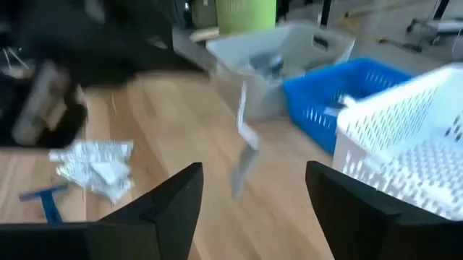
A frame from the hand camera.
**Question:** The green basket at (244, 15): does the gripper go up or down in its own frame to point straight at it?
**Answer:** Up

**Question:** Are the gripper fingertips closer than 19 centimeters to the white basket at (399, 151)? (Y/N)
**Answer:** N

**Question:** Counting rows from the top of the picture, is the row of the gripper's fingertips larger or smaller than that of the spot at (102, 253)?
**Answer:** Smaller

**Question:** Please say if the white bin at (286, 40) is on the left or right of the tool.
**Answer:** Right

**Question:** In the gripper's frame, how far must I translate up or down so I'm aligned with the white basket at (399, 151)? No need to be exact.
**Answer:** Down 0.06 meters

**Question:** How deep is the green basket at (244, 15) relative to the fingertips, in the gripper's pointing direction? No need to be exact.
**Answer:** 0.34 meters

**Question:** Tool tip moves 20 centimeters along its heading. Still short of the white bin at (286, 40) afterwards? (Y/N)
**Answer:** Y

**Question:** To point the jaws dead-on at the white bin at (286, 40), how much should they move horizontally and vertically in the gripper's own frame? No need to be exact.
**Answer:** Right 0.08 meters / up 0.06 meters

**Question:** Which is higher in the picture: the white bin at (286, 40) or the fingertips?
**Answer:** The white bin at (286, 40)

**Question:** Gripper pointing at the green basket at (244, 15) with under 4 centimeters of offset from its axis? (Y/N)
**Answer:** N

